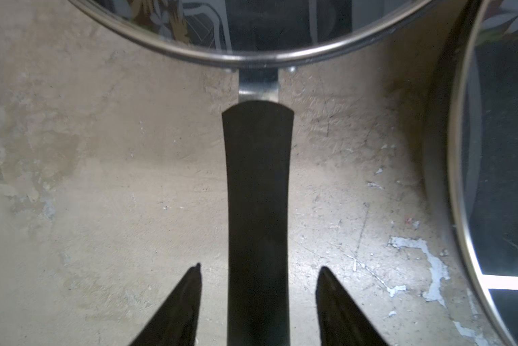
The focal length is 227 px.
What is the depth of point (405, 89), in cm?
19.6
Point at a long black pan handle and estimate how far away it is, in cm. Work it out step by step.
Position in the image: (259, 181)
Endpoints: (228, 229), (287, 229)
Size in pixels = 287 - 228 = 59 px
True size: about 2.8 cm
Distance = focal length * true size / size in pixels = 227 * 2.8 / 59 = 10.8 cm
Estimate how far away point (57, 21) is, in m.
0.204
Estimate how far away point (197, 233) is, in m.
0.203
